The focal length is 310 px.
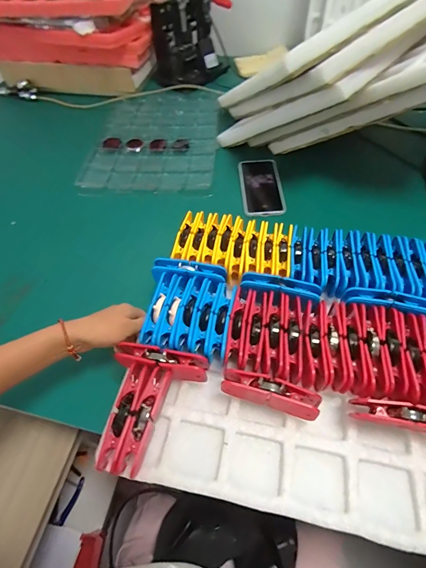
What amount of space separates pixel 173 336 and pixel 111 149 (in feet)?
1.86

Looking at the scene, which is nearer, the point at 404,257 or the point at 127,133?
the point at 404,257

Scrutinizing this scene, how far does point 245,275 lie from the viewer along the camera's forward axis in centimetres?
44.4

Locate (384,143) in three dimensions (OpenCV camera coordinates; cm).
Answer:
(40.1, -32.8, 72.6)

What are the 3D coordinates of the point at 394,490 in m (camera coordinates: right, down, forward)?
(0.192, 0.218, 0.329)

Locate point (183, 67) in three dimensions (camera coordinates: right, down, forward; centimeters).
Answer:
(-9.0, -65.5, 94.3)

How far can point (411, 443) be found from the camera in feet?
1.15

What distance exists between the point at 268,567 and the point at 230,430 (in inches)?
9.27

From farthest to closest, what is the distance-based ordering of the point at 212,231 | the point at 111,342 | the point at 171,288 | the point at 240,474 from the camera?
the point at 212,231
the point at 171,288
the point at 111,342
the point at 240,474

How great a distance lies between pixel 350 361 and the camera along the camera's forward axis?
0.36m

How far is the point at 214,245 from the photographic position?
476 millimetres

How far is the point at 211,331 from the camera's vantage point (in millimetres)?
389

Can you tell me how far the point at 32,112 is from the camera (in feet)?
3.19

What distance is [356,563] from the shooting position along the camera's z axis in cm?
92.3

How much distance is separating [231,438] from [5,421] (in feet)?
1.27

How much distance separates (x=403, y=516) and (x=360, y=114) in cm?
59.3

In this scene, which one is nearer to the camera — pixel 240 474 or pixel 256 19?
pixel 240 474

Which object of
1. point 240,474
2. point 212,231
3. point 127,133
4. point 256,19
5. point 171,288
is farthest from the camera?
point 256,19

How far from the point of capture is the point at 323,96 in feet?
1.64

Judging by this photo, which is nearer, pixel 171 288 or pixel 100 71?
pixel 171 288

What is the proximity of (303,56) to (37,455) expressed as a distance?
72.8 cm

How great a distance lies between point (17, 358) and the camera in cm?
33.4

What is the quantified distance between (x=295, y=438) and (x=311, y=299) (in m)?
0.17
